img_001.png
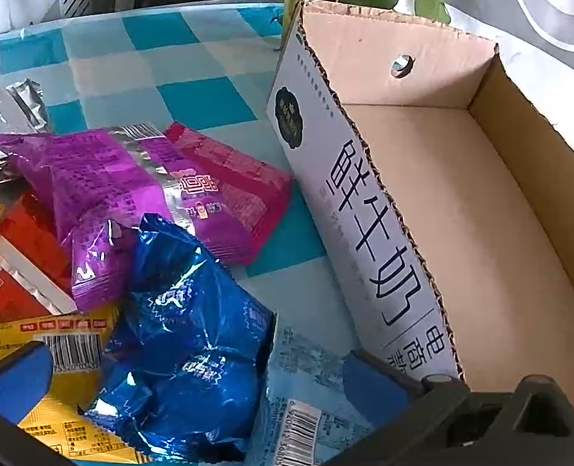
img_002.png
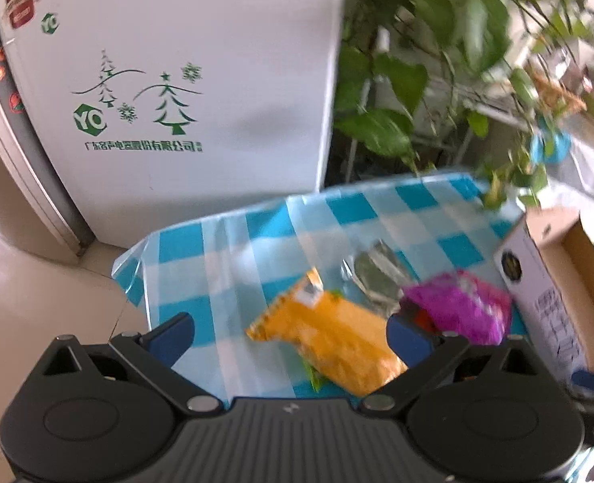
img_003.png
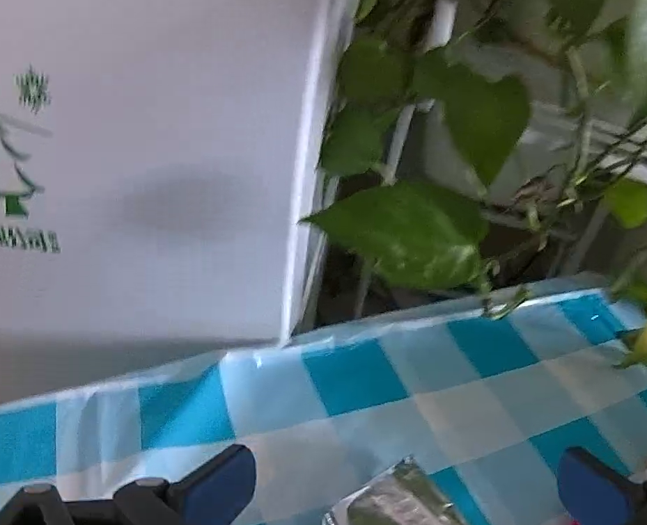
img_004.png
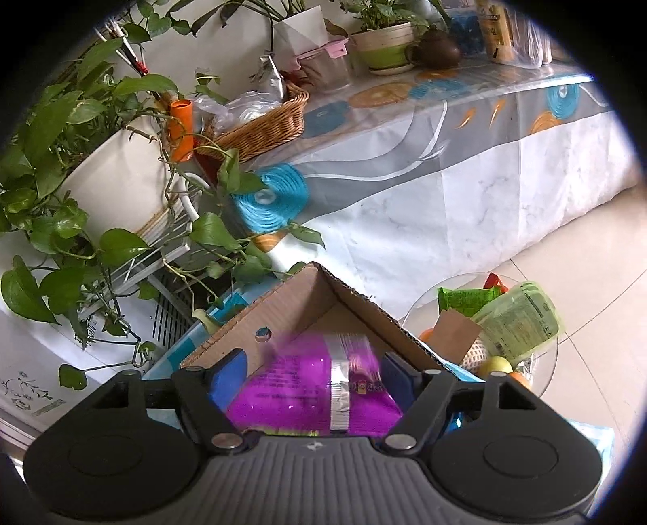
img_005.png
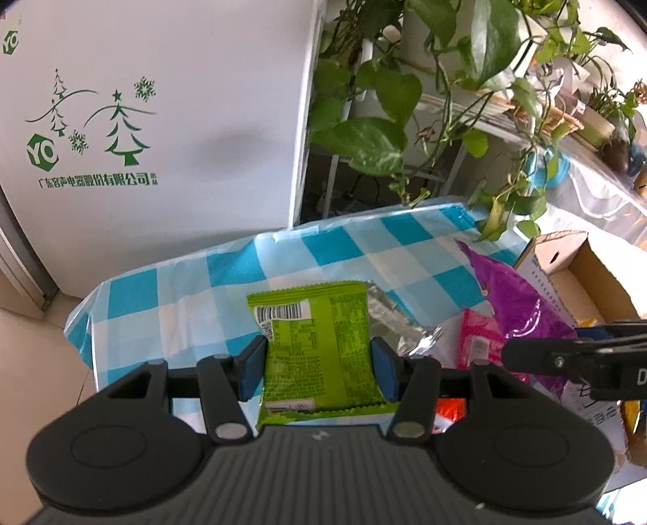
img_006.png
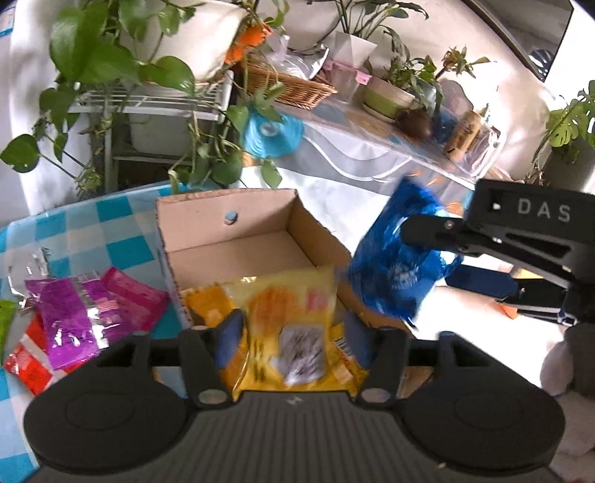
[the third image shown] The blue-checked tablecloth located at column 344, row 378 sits 32.3cm from the camera.
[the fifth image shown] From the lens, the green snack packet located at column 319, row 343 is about 14.8cm away.
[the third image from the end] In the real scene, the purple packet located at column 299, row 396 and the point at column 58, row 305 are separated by 30.5cm, point to point.
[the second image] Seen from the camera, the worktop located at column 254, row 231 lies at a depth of 34.8cm.
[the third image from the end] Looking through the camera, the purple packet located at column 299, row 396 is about 11.6cm away.
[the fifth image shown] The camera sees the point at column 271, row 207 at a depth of 31.7cm.
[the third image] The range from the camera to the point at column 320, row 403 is 30.5cm.
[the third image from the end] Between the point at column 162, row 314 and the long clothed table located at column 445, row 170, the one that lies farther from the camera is the point at column 162, row 314.
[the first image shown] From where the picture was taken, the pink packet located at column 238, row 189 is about 24.5cm away.
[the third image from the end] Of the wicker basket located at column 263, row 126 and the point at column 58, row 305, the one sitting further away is the wicker basket located at column 263, row 126.
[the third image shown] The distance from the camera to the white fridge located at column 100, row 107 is 24.1cm.
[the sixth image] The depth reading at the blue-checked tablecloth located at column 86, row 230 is 31.0cm.
